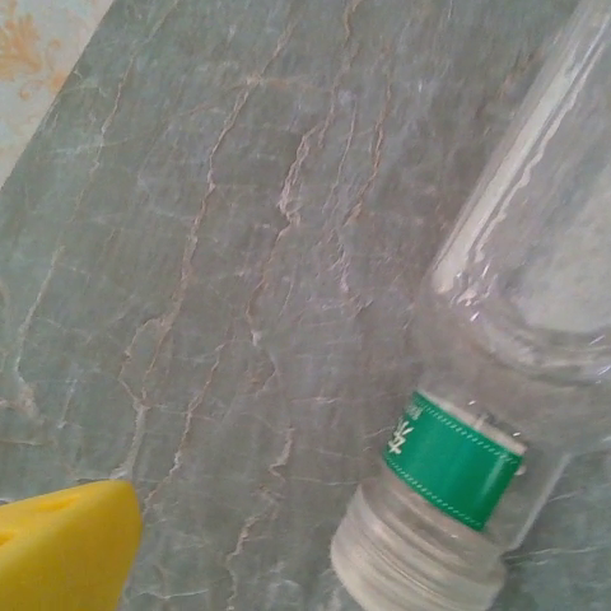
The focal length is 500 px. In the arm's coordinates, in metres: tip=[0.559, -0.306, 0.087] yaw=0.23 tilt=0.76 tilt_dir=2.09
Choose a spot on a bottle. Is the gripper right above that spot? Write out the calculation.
Bottle: pixel (573, 276)
Spot straight below the gripper: (405, 484)
Gap right in the image ≈ 0.039 m
Gap up in the image ≈ 0.042 m
Image right, in the arm's axes = (cos(yaw), sin(yaw)) = (cos(0.23), sin(0.23)) = (0.974, 0.228)
Image up, in the arm's axes = (-sin(yaw), cos(yaw)) = (-0.228, 0.974)
Move = gap right · image right + gap up · image up = 0.039 · (0.974, 0.228) + 0.042 · (-0.228, 0.974) = (0.028, 0.050) m
New position = tip + move = (0.559, -0.306) + (0.028, 0.050) = (0.587, -0.256) m
Distance to move = √(0.028² + 0.050²) = 0.057 m
Lined up (within 0.02 m)? 0.057 ≥ 0.02, so no
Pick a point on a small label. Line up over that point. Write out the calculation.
Small label: pixel (453, 465)
Spot straight below the gripper: (405, 484)
Gap right in the image ≈ 0.010 m
Gap up in the image ≈ 0.005 m
Image right, in the arm's axes = (cos(yaw), sin(yaw)) = (cos(0.23), sin(0.23)) = (0.974, 0.228)
Image up, in the arm's axes = (-sin(yaw), cos(yaw)) = (-0.228, 0.974)
Move = gap right · image right + gap up · image up = 0.010 · (0.974, 0.228) + 0.005 · (-0.228, 0.974) = (0.009, 0.007) m
New position = tip + move = (0.559, -0.306) + (0.009, 0.007) = (0.568, -0.299) m
Distance to move = √(0.009² + 0.007²) = 0.011 m
Lined up before the move (within 0.02 m)? 0.011 < 0.02, so yes
